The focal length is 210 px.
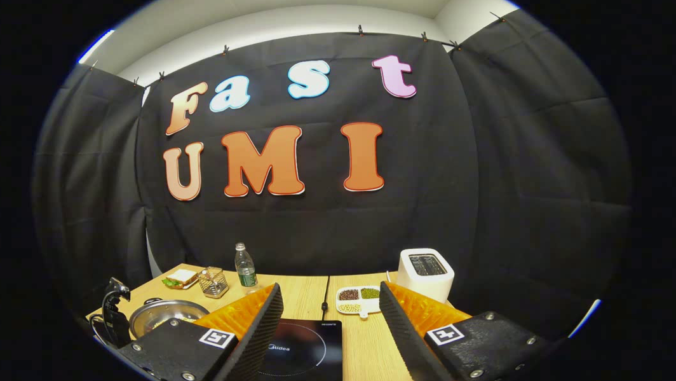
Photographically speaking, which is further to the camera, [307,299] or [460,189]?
[460,189]

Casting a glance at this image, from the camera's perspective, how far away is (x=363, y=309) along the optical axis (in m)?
0.493

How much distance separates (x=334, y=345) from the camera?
31.2cm

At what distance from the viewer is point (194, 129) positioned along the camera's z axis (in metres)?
0.786

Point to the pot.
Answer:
(164, 313)

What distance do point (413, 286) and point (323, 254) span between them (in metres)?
0.494

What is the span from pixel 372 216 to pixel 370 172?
21.0 centimetres

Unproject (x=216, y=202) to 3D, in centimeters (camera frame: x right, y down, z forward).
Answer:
(-56.5, 6.0, 81.6)

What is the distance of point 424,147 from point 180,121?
4.101ft

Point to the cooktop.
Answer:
[301, 360]

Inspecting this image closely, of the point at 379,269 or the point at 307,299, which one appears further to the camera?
the point at 379,269

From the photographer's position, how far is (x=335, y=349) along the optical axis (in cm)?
29.8

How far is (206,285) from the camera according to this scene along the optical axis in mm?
529

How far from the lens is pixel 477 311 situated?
0.685 meters

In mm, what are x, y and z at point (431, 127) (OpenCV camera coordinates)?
(439, -334, 828)

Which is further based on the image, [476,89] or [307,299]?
[476,89]

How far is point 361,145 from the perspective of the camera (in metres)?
0.829

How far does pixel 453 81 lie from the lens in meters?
0.819

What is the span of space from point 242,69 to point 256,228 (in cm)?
94.2
